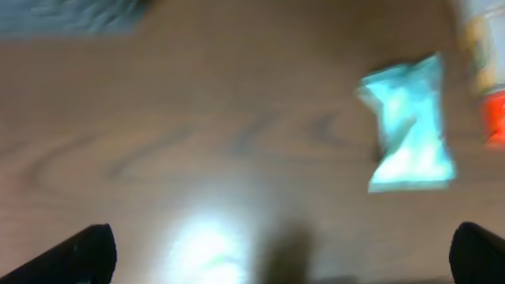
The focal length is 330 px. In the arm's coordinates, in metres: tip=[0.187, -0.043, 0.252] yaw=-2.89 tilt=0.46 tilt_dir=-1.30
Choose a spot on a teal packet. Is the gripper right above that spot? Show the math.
Teal packet: pixel (408, 125)
Spot straight below the gripper: (289, 172)
Offset right in the image ≈ 0.117 m
Offset up in the image ≈ 0.050 m
Image right, in the arm's axes = (cos(yaw), sin(yaw)) = (cos(-2.89), sin(-2.89)) = (-0.969, -0.249)
Image up, in the arm's axes = (-sin(yaw), cos(yaw)) = (0.249, -0.969)
Move = offset right × image right + offset up × image up = 0.117 × (-0.969, -0.249) + 0.050 × (0.249, -0.969) = (-0.101, -0.078) m
Goal = tip + move = (0.187, -0.043) + (-0.101, -0.078) = (0.086, -0.121) m
Length of the move = √((-0.101)² + (-0.078)²) = 0.128 m
Lined up (within 0.02 m)? 0.128 ≥ 0.02, so no
